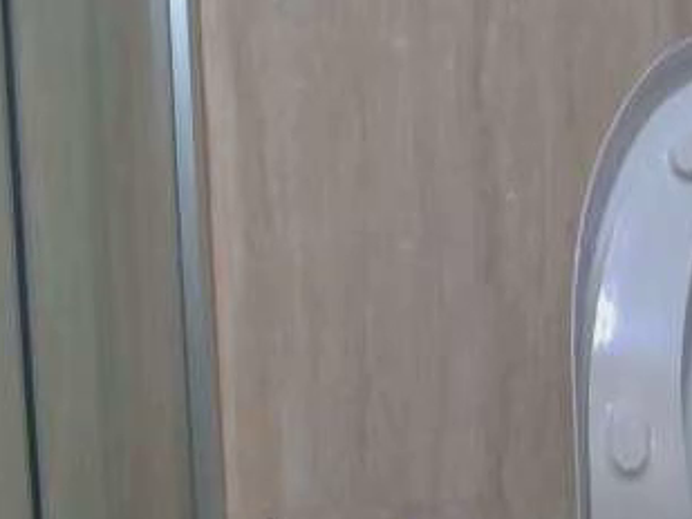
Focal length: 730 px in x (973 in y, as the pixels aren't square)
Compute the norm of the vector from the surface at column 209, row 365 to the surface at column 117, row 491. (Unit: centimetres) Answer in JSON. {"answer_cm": 20.7}
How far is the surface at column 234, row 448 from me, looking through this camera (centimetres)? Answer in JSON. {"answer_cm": 98.9}
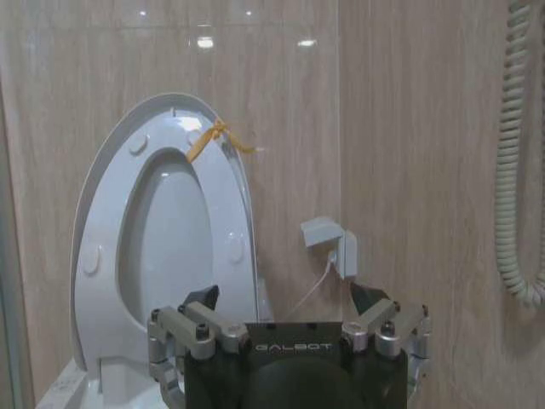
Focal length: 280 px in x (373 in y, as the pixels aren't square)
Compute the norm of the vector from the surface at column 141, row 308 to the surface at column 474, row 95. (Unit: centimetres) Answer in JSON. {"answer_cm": 66.8}
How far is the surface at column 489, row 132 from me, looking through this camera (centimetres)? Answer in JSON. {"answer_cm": 34.5}
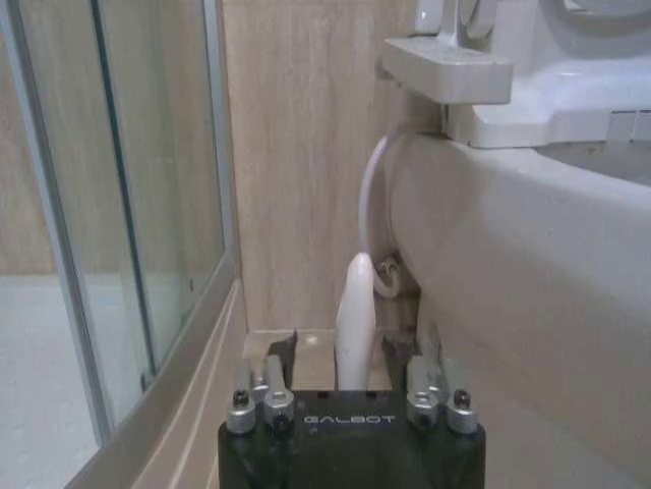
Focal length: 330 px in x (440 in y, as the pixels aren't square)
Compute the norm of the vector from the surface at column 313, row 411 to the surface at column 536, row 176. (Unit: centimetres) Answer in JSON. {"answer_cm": 28.9}
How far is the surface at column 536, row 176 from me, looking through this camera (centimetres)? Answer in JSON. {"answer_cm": 30.8}
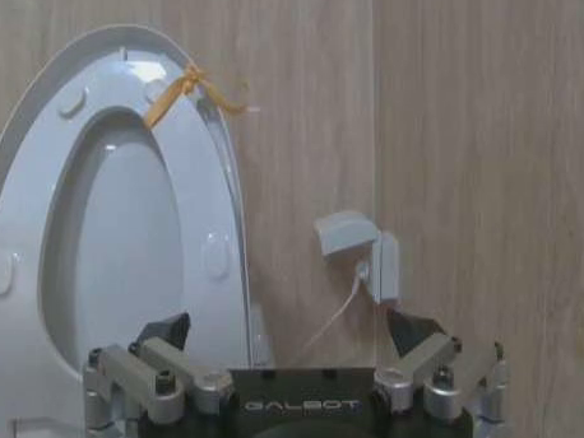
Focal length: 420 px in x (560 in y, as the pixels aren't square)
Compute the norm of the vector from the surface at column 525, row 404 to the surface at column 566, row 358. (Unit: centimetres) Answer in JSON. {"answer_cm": 8.1}
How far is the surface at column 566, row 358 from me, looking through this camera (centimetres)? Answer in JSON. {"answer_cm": 40.3}
